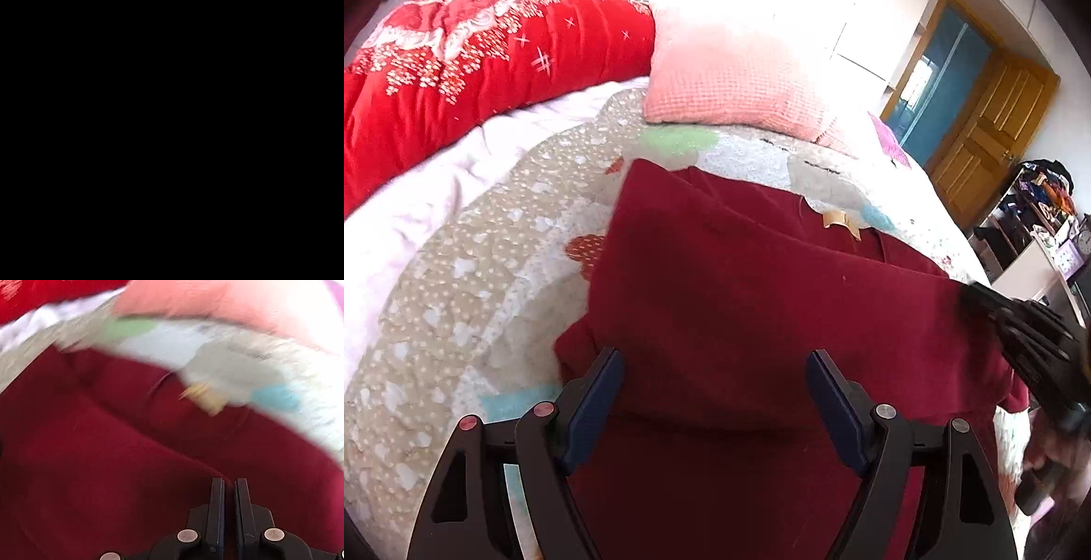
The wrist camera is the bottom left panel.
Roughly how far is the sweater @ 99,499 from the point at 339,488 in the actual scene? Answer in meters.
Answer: It comes to 0.194 meters.
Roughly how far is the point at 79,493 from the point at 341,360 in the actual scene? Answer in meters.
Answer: It comes to 0.428 meters.
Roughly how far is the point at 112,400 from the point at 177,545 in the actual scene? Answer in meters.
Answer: It comes to 0.199 meters.
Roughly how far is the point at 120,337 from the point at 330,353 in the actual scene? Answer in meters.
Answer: It comes to 0.351 meters.
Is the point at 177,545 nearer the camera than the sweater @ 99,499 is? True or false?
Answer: True.
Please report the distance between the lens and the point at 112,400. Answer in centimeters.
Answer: The point at 112,400 sits about 25.2 centimeters away.
